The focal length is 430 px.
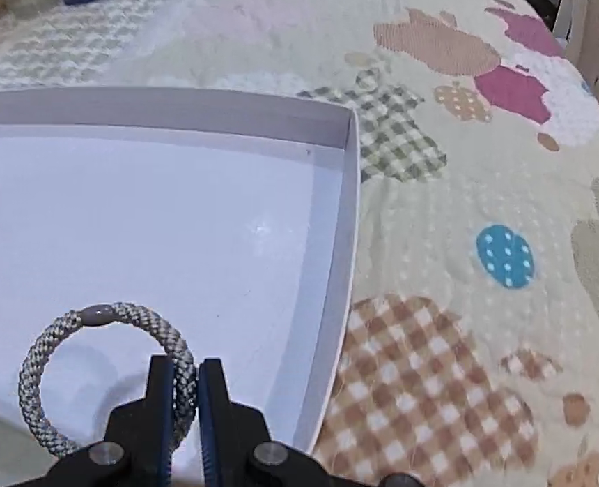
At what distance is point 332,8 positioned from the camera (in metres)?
0.387

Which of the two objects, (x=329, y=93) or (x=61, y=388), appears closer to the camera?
(x=61, y=388)

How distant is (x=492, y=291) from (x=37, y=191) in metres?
0.282

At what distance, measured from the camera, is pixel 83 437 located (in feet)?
0.521

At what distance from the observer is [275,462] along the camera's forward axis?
0.235 feet

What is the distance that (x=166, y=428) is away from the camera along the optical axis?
0.268ft

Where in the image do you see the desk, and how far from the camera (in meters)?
[476,174], 0.264 meters

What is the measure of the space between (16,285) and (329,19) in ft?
1.147

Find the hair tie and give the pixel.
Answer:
(104, 376)

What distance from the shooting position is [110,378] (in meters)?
0.176

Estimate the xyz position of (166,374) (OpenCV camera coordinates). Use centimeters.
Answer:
(-3.4, 3.4, 10.4)

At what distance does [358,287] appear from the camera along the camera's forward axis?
8.38 inches

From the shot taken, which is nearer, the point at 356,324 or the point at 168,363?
the point at 168,363

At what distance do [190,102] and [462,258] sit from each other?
18.8cm

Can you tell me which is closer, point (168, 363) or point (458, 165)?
point (168, 363)

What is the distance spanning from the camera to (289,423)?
0.565ft

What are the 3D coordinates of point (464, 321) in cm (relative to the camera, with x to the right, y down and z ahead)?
(8.7, 3.8, 20.6)

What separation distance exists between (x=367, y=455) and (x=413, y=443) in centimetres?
2.2

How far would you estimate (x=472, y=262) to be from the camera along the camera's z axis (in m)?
0.226
